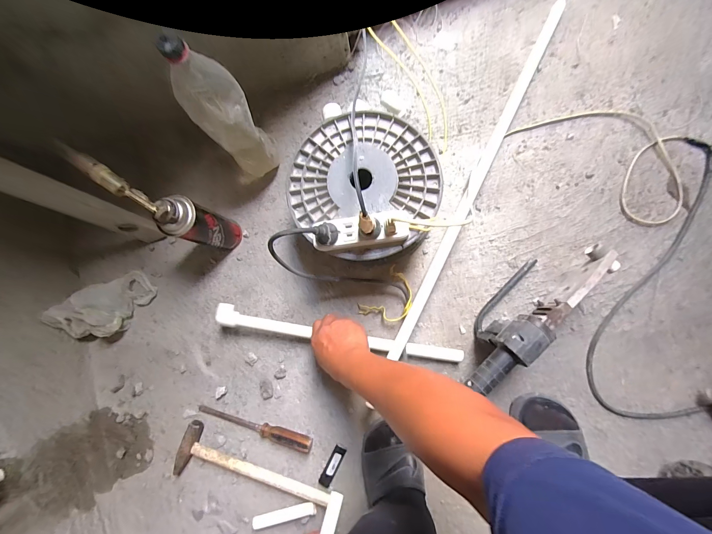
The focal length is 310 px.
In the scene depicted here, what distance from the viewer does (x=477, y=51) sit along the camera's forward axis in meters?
0.64

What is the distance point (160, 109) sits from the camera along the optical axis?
643mm

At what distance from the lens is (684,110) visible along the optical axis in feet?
1.93

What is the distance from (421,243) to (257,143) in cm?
34.8

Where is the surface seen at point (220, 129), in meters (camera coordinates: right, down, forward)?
(-0.210, -0.213, 0.480)

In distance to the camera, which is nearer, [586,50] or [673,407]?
[673,407]

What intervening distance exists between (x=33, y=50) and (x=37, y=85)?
59 mm

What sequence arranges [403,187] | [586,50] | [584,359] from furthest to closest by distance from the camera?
[586,50], [584,359], [403,187]

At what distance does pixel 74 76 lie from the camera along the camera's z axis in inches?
21.47

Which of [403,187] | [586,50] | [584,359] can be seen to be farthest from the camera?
[586,50]

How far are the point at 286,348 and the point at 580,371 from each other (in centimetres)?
54.6

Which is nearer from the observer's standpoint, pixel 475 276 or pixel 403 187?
pixel 403 187

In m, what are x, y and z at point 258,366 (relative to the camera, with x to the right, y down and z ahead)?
(-0.195, 0.200, 0.623)

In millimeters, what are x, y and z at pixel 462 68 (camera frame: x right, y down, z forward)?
(218, -408, 636)

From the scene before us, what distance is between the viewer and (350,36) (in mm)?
636

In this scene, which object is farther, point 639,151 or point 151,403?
point 151,403

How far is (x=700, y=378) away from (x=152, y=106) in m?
1.14

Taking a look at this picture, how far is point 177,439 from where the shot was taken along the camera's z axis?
645 millimetres

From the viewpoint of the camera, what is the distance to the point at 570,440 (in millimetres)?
505

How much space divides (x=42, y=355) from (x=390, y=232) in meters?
0.69

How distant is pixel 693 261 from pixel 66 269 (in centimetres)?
125.2

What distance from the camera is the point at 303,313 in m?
0.62

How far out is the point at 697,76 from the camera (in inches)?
23.33
